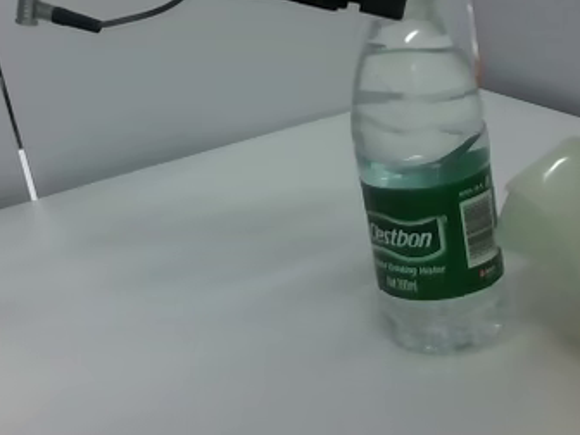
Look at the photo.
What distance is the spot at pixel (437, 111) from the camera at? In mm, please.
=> about 443mm
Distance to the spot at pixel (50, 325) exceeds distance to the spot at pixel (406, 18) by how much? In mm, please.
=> about 160mm
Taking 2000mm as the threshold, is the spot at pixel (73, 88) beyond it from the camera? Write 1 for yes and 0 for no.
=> 0
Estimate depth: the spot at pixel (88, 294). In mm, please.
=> about 633mm
